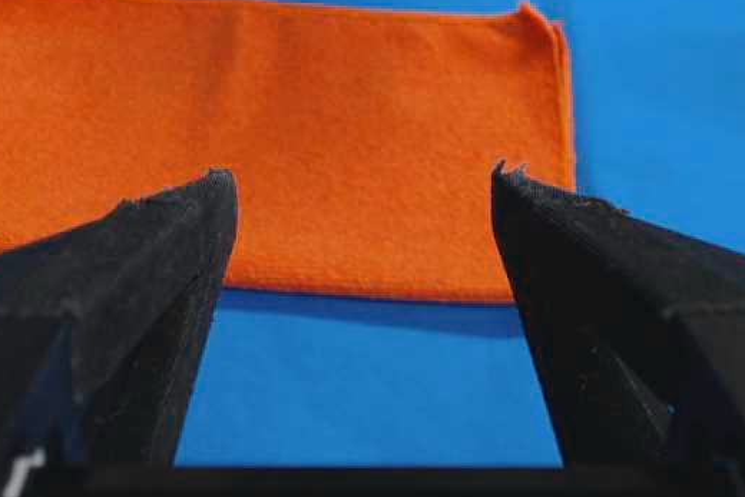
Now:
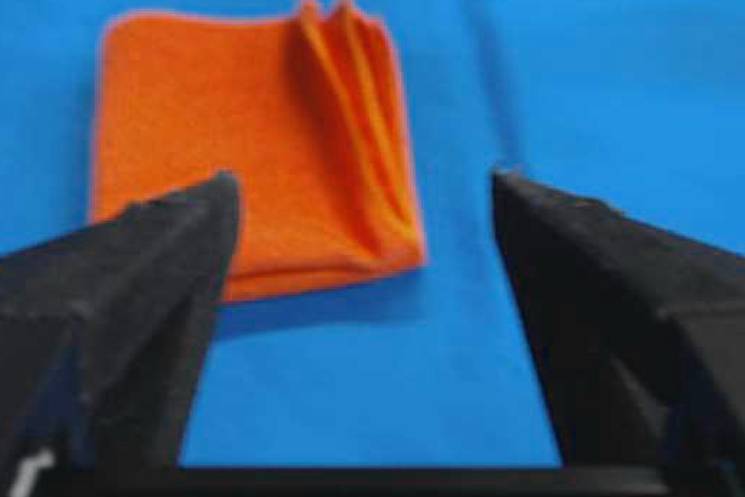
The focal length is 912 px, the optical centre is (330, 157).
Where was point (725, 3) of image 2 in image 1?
out of view
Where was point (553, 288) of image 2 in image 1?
on the gripper
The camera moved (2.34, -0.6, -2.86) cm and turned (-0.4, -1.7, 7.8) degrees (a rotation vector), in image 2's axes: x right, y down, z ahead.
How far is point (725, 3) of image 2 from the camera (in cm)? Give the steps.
In image 1: out of view, so can't triangulate
Estimated depth ≈ 47.2 cm
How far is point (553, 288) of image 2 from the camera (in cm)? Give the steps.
In image 1: it moves with the camera, so can't triangulate
Estimated depth ≈ 12.2 cm
